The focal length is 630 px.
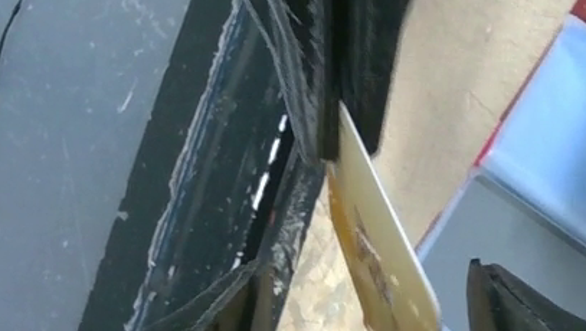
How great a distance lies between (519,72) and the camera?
0.238 meters

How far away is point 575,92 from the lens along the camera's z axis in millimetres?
211

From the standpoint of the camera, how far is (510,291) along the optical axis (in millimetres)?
108

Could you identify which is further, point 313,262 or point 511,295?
point 313,262

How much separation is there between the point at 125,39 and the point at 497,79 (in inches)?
10.92

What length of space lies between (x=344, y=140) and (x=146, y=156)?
26.9 centimetres

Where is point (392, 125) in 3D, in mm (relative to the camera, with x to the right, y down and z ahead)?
(45, -18, 278)

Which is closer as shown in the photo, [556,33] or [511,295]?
[511,295]

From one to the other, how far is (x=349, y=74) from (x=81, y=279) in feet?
1.078

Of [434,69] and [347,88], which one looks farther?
[434,69]

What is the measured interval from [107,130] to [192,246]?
12.4 cm

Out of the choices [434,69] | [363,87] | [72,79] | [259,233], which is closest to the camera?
[363,87]

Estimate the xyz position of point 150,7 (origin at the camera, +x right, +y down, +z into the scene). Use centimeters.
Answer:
(-9.2, -10.4, 42.3)

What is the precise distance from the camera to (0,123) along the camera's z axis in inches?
21.45

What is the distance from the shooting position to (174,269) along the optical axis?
14.05 inches

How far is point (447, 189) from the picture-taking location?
0.252 m

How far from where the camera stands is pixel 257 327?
13.1cm

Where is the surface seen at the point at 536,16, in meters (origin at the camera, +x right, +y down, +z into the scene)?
(0.097, -0.060, 0.237)

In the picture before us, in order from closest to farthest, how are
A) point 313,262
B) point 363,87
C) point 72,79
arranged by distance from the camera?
1. point 363,87
2. point 313,262
3. point 72,79

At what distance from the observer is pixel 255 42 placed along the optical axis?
0.349m

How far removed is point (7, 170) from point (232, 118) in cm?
25.4

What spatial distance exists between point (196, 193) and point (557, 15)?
0.698ft

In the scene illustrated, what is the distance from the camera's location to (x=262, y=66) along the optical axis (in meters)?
0.341
